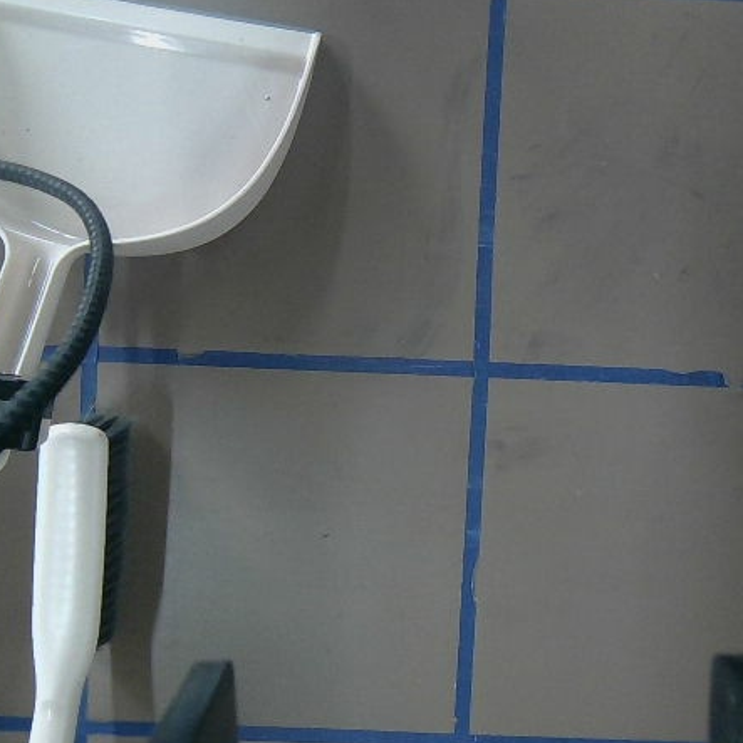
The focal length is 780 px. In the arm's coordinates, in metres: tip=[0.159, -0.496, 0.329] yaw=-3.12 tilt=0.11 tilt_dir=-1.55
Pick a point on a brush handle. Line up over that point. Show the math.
Brush handle: pixel (74, 457)
Where the gripper would land: (433, 493)
Error right in the picture ≈ -0.200 m
Error up in the picture ≈ 0.030 m
Picture right, in the arm's axes = (cos(yaw), sin(yaw)) = (cos(-3.12), sin(-3.12)) = (-1.000, -0.022)
Picture up, in the arm's axes = (-sin(yaw), cos(yaw)) = (0.022, -1.000)
Move = error right · picture right + error up · picture up = -0.200 · (-1.000, -0.022) + 0.030 · (0.022, -1.000) = (0.201, -0.026) m
Goal = tip + move = (0.159, -0.496) + (0.201, -0.026) = (0.360, -0.522) m
Distance to move = √(0.201² + (-0.026)²) = 0.203 m
Lined up before moving (within 0.02 m)? 0.203 ≥ 0.02, so no
